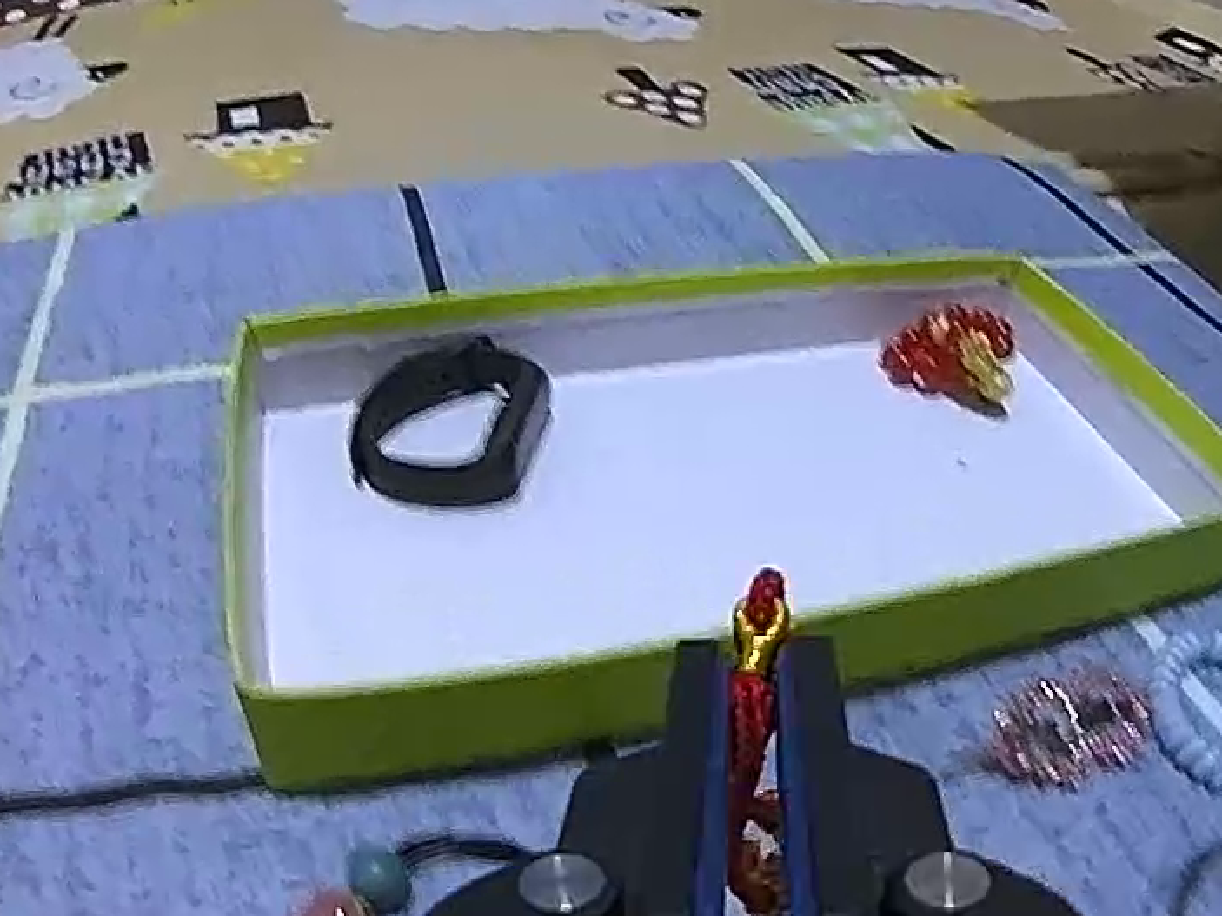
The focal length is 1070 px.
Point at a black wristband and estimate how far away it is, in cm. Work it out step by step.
Location: (459, 369)
Edge pixels: (353, 421), (546, 421)
Apparent size = 546 - 353 = 193 px
Real size ≈ 5.8 cm
Distance from the camera = focal length · real size / apparent size = 1070 · 5.8 / 193 = 32.2 cm
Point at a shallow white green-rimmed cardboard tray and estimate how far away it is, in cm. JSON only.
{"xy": [729, 424], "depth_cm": 34.0}
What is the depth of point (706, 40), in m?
0.939
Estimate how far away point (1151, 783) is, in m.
0.240
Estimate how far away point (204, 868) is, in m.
0.188
